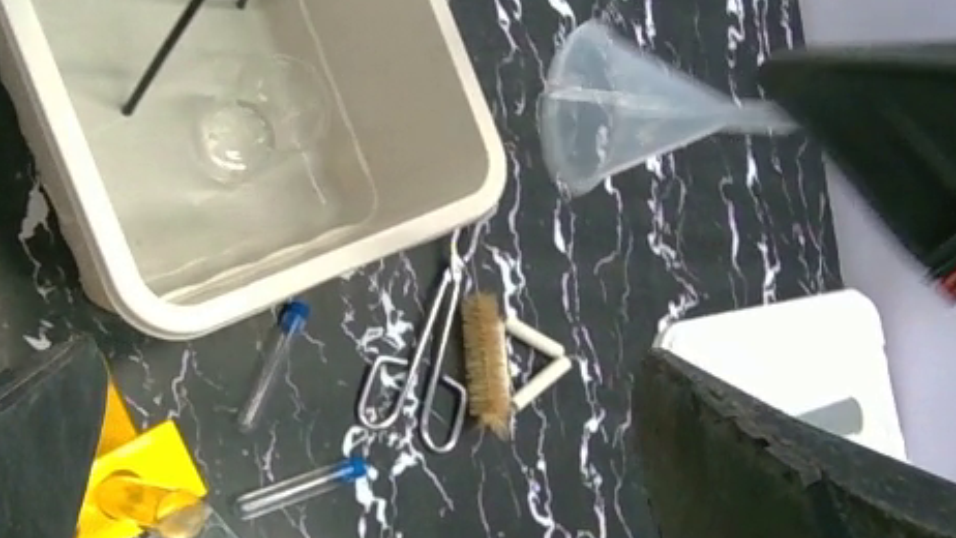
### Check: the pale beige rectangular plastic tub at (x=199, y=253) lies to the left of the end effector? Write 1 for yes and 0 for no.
1

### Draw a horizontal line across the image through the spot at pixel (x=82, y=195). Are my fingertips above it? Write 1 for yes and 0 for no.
0

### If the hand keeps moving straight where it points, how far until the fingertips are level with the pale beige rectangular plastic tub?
0.250 metres

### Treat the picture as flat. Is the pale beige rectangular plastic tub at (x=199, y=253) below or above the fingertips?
above

